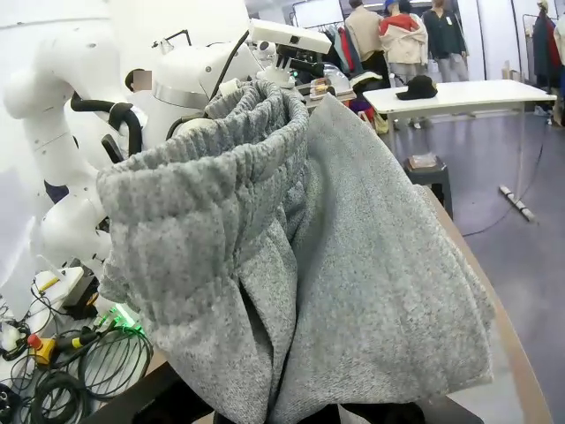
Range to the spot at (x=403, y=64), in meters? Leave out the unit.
3.26
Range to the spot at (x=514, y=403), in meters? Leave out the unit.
0.28
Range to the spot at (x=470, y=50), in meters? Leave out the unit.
4.64
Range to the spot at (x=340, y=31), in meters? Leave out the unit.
3.38
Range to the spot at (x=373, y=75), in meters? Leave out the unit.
3.43
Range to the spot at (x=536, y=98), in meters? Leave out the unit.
1.28
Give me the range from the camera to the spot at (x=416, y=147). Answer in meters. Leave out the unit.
3.24
